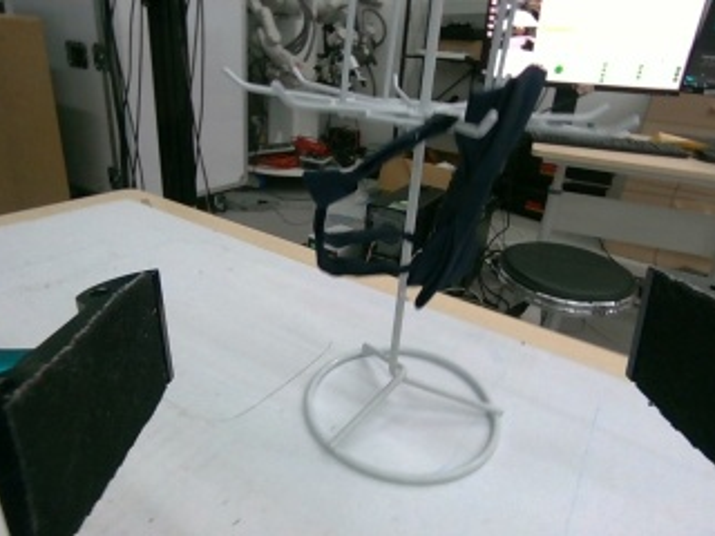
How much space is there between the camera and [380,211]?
173.5 cm

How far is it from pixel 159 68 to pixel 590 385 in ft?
4.62

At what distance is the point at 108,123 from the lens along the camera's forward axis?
2.12m

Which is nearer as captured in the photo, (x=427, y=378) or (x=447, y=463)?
(x=447, y=463)

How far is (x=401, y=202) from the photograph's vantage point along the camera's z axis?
5.695 ft

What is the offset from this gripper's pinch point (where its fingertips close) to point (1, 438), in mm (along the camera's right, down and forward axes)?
(-45, 10, -61)

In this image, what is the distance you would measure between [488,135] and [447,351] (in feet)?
0.81

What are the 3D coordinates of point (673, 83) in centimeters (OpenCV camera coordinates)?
(95.0, -55.4, 146.9)

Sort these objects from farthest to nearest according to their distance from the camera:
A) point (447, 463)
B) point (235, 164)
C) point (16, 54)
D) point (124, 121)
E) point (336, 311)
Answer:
point (235, 164), point (16, 54), point (124, 121), point (336, 311), point (447, 463)

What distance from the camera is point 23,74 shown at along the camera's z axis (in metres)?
1.73

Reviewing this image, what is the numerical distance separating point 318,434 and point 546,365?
20.7 centimetres

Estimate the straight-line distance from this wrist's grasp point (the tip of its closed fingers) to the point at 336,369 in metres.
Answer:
0.28

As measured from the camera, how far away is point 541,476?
0.979ft

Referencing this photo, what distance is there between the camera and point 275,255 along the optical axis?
0.57 m

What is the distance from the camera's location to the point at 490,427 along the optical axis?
335mm

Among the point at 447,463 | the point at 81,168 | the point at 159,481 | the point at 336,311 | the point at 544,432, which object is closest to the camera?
the point at 159,481

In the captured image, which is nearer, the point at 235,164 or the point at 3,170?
the point at 3,170

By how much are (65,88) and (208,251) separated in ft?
6.99

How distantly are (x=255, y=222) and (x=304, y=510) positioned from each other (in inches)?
93.16

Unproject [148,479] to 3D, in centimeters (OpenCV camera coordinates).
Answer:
(-12.0, 12.2, 27.5)

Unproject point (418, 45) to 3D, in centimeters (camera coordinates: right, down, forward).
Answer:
(40.3, -146.5, 319.7)

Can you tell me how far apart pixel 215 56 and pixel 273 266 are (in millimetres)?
2255

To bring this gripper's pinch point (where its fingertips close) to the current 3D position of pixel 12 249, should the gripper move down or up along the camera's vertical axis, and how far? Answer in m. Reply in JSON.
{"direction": "up", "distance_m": 0.030}

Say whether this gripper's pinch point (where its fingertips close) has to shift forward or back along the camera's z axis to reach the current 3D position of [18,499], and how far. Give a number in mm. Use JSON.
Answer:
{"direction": "back", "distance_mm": 59}

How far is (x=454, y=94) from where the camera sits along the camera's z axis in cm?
320.1

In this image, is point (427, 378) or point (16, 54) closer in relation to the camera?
point (427, 378)

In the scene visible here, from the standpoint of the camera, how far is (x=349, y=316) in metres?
0.46
